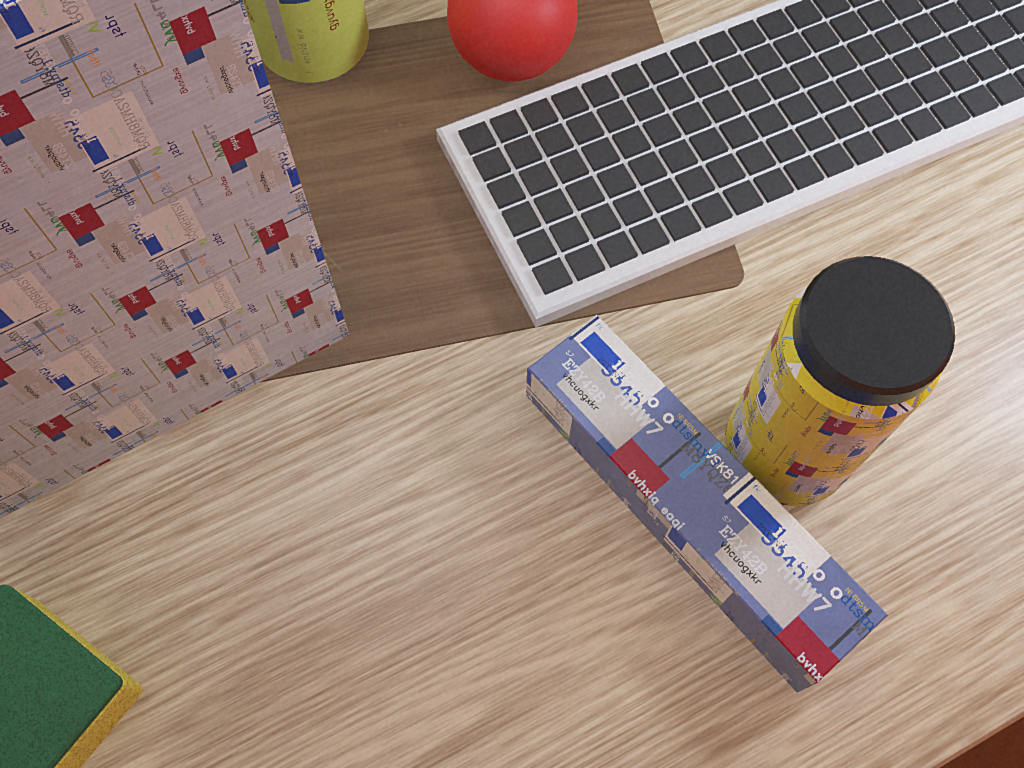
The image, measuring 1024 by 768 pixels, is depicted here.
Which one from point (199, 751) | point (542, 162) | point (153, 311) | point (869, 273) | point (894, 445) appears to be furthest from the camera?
point (542, 162)

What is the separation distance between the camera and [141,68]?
33.0 centimetres

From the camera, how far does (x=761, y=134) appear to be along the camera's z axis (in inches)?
23.04

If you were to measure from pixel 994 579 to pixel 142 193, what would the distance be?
418 mm

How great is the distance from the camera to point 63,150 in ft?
1.12

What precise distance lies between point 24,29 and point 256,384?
268 mm

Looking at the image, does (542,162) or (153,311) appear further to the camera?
(542,162)

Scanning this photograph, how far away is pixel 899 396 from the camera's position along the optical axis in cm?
39.2

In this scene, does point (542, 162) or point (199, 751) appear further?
point (542, 162)

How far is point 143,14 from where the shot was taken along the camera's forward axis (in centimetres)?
31.3

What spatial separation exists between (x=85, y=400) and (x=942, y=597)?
16.00 inches

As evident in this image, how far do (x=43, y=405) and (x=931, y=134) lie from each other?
47.7cm

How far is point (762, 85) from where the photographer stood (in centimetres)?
60.0

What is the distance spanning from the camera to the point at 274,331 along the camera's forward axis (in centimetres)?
50.7

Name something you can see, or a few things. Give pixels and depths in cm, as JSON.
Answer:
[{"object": "jar", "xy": [840, 376], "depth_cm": 39.1}]

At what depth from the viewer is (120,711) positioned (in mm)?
472

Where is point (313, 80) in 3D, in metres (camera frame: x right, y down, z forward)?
(-0.114, -0.175, 0.609)

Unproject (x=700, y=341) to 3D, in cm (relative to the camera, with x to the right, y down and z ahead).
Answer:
(9.9, -2.2, 55.5)
